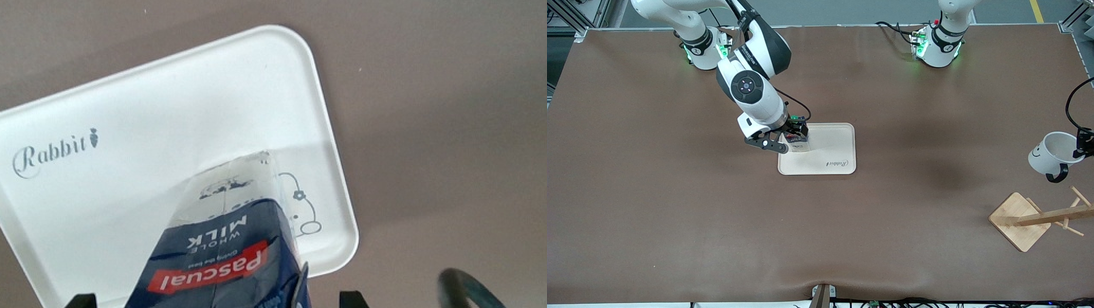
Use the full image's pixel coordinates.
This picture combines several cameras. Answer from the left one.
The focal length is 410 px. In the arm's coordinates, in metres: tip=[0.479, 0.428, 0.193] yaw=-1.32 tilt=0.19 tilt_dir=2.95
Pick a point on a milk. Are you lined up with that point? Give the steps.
Milk: at (221, 302)
Where the gripper would land: (219, 299)
Gap right in the picture ~ 0.001 m
Gap up in the picture ~ 0.001 m
Picture right, in the arm's axes = (cos(yaw), sin(yaw)) = (cos(-1.32), sin(-1.32)) = (0.248, -0.969)
Picture up, in the arm's axes = (-sin(yaw), cos(yaw)) = (0.969, 0.248)
Move = gap right * picture right + gap up * picture up = 0.001 * (0.248, -0.969) + 0.001 * (0.969, 0.248) = (0.001, -0.001) m
New position = tip + move = (0.479, 0.428) + (0.001, -0.001) = (0.480, 0.427) m
Length of the move = sqrt(0.001**2 + (-0.001)**2) = 0.001 m
Lined up (within 0.02 m)? 0.001 < 0.02, so yes
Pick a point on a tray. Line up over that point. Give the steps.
Tray: at (149, 175)
Where the gripper would land: (219, 299)
Gap right in the picture ~ -0.084 m
Gap up in the picture ~ -0.016 m (as if seen from straight overhead; perspective puts the point's pixel above the landing spot)
Picture right, in the arm's axes = (cos(yaw), sin(yaw)) = (cos(-1.32), sin(-1.32)) = (0.248, -0.969)
Picture up, in the arm's axes = (-sin(yaw), cos(yaw)) = (0.969, 0.248)
Move = gap right * picture right + gap up * picture up = -0.084 * (0.248, -0.969) + (-0.016) * (0.969, 0.248) = (-0.036, 0.077) m
New position = tip + move = (0.479, 0.428) + (-0.036, 0.077) = (0.443, 0.505) m
Length of the move = sqrt((-0.036)**2 + 0.077**2) = 0.085 m
Already lined up (within 0.02 m)? 0.085 >= 0.02, so no
